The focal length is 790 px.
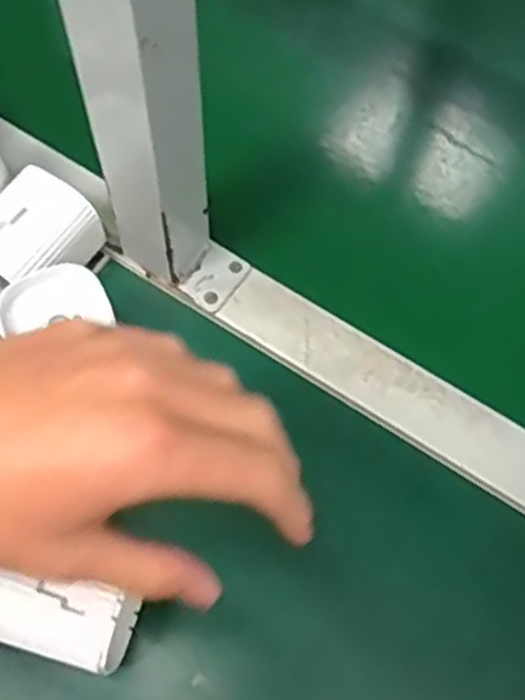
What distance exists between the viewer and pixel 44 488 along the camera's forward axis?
21.7 cm

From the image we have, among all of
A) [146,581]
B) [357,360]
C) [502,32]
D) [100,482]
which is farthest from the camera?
[502,32]

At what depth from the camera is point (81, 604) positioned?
1.122ft

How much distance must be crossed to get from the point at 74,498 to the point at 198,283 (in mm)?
262

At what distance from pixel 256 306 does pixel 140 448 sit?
10.04 inches

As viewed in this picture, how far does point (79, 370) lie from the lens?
0.24 meters

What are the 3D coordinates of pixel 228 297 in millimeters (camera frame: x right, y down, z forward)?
(-20, -30, 466)

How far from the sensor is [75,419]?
0.23 metres

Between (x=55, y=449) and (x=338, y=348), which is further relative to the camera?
(x=338, y=348)

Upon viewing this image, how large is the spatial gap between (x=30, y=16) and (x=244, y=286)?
231 millimetres

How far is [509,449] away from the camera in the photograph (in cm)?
43.5

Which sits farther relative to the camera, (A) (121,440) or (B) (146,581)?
(B) (146,581)

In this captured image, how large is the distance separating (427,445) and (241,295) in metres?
0.14

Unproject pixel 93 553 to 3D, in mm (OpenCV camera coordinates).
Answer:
(-51, 62, 237)

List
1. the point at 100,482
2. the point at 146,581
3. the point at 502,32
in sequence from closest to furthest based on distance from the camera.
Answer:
1. the point at 100,482
2. the point at 146,581
3. the point at 502,32

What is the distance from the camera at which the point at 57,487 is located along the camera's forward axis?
0.22 meters

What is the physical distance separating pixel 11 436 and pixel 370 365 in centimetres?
26.4

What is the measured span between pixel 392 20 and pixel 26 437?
485 millimetres

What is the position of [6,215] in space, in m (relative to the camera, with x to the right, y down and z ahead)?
(-0.138, -0.072, 0.425)

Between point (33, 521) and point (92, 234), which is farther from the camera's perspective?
point (92, 234)

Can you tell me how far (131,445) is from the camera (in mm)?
220

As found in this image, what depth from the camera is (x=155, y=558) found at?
248mm

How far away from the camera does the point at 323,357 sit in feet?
1.48
